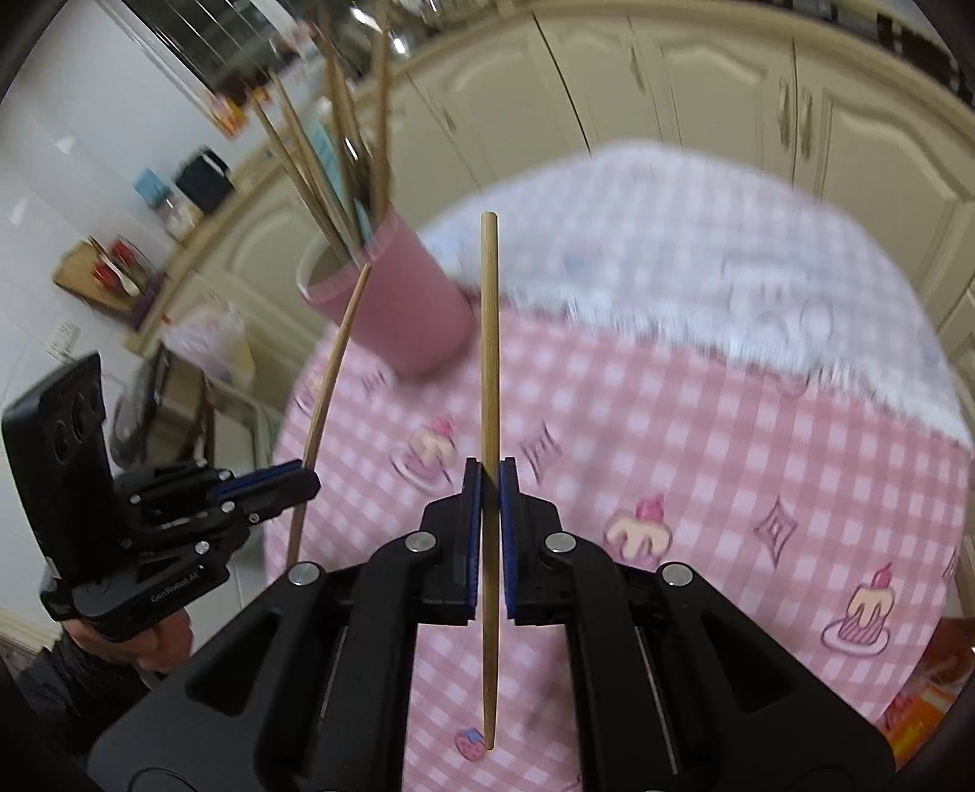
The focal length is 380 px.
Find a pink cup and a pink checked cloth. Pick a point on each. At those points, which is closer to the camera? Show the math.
Pink cup: at (414, 317), depth ≈ 26.7 cm
Pink checked cloth: at (719, 460), depth ≈ 17.9 cm
Comparison: 17.9 < 26.7
Closer to the camera: pink checked cloth
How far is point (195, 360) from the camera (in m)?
0.925
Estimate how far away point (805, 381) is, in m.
0.166
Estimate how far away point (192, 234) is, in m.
1.090
